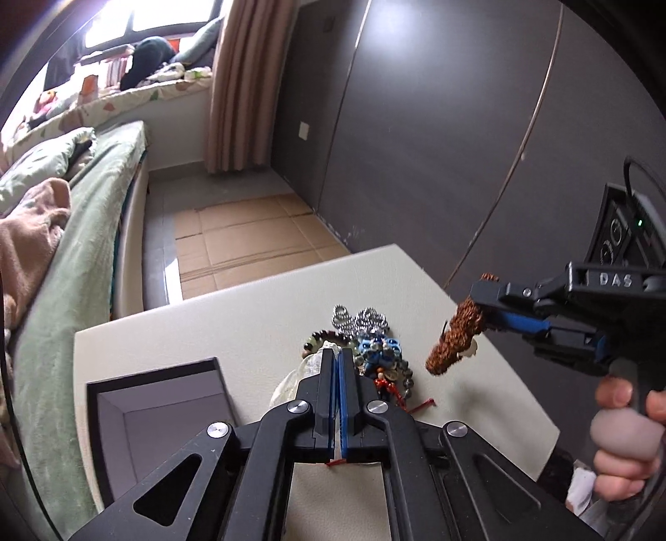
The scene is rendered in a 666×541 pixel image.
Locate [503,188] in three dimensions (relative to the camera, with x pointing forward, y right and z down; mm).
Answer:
(473, 397, -238)

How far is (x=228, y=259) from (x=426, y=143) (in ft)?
2.564

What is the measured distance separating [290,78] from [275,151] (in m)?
0.501

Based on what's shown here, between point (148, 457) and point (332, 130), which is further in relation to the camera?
point (332, 130)

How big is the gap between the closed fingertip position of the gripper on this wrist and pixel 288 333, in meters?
0.112

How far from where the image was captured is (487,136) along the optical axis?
1.497 ft

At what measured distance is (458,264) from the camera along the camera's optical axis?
0.650 meters

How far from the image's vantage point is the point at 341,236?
1.097m

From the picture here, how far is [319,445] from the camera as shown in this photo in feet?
0.216

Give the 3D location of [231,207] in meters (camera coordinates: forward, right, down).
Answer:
(1.144, -0.511, -0.402)

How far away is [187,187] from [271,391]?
147.0cm

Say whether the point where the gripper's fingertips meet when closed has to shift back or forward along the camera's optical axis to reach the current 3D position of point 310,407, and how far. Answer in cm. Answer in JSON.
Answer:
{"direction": "back", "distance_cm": 5.3}

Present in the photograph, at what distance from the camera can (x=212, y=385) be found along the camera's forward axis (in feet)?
0.524

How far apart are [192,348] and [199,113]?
59.51 inches

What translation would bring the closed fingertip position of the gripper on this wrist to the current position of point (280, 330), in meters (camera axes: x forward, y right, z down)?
(0.104, -0.051, 0.003)

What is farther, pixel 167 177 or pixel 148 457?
pixel 167 177

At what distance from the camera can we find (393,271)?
32.6cm

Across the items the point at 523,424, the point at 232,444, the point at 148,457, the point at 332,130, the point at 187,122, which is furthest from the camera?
the point at 187,122

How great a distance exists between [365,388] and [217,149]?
1532 mm

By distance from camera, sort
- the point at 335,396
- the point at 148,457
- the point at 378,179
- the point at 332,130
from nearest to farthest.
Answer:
the point at 335,396
the point at 148,457
the point at 378,179
the point at 332,130

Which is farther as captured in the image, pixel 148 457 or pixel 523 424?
pixel 523 424

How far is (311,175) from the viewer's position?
3.841 feet

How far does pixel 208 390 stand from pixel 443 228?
26.81 inches

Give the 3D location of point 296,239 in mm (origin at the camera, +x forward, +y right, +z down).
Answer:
(1058, -160, -211)

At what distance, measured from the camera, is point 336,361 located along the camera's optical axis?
0.373 feet

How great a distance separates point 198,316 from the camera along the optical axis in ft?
0.730

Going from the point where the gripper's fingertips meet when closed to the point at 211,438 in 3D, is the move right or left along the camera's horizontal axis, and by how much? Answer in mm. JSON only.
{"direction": "left", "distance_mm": 35}
